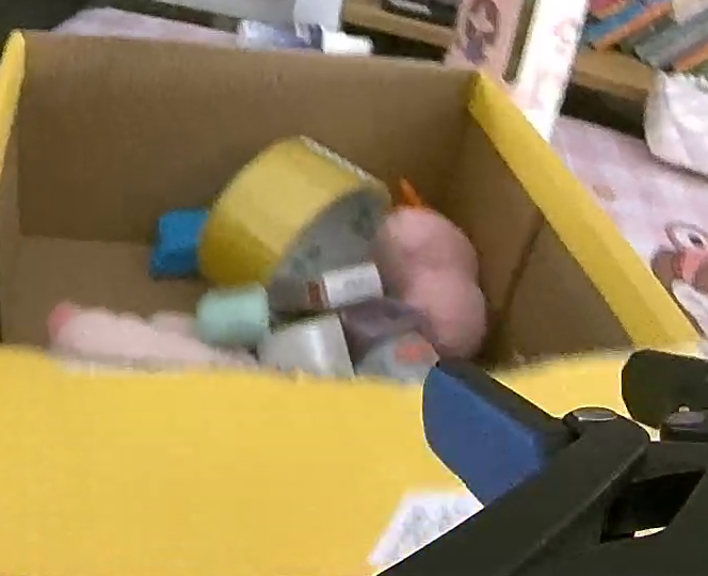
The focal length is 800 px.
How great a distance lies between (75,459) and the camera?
20.9 cm

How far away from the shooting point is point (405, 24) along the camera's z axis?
700 mm

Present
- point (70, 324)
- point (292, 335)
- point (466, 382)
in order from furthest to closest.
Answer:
point (292, 335), point (70, 324), point (466, 382)

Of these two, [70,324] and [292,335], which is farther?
[292,335]

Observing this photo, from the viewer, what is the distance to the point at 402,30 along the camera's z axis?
2.299ft

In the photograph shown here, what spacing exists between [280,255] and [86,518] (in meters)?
0.15

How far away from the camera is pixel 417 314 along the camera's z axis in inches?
14.01

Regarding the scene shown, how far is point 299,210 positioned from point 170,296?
3.76 inches

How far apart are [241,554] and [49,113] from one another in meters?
0.23

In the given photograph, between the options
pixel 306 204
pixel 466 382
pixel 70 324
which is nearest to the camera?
pixel 466 382

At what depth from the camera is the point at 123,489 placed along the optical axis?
8.74 inches

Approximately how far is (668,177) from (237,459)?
1.759ft

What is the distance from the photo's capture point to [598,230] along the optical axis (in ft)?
0.99

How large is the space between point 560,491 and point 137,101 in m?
0.33

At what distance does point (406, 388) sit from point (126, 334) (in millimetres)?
94

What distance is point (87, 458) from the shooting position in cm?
21.0

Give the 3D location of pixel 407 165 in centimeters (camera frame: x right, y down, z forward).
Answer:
(2.9, -6.4, 42.3)

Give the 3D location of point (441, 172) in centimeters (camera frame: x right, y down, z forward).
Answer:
(4.9, -6.1, 43.0)

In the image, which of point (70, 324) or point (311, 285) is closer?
point (70, 324)

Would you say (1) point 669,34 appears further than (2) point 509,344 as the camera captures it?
Yes

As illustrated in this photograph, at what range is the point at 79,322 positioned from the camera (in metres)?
0.25

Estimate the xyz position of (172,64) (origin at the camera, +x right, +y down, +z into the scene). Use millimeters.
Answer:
(-85, -106, 361)

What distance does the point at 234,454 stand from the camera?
0.22 metres
